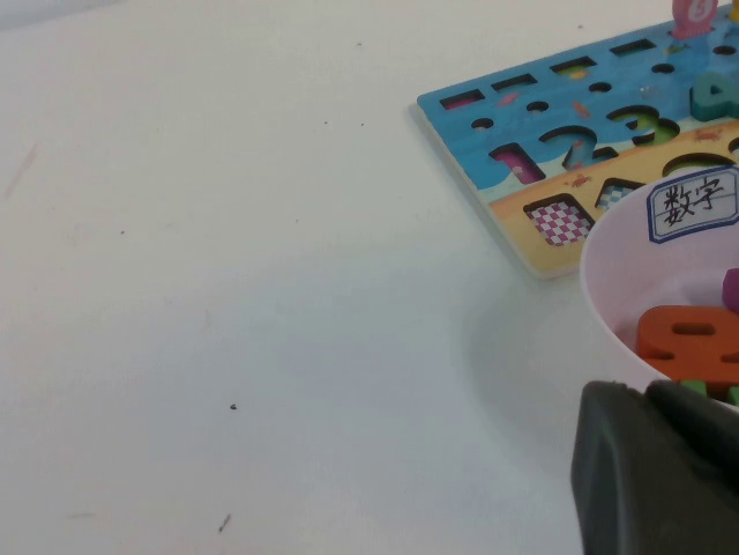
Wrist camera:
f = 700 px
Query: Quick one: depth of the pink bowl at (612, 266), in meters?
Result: 0.291 meters
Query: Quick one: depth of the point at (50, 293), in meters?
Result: 0.388 meters
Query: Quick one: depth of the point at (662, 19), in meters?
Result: 0.511 meters
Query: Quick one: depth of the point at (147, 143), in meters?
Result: 0.484 meters
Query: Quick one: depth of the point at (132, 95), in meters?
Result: 0.536 meters
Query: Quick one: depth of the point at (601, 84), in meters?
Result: 0.451 meters
